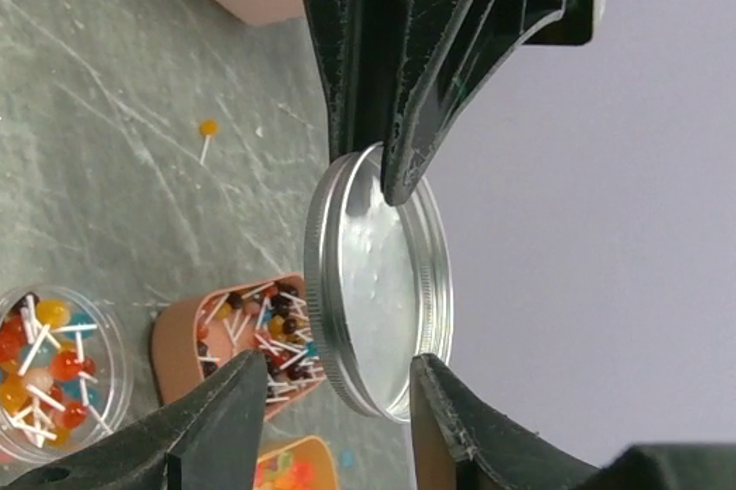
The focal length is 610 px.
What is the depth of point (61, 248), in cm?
36.6
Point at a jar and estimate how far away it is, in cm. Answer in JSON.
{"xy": [13, 380], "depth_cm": 26.9}
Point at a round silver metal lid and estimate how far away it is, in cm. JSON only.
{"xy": [377, 259], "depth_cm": 19.2}
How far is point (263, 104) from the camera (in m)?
0.634
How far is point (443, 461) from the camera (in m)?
0.085
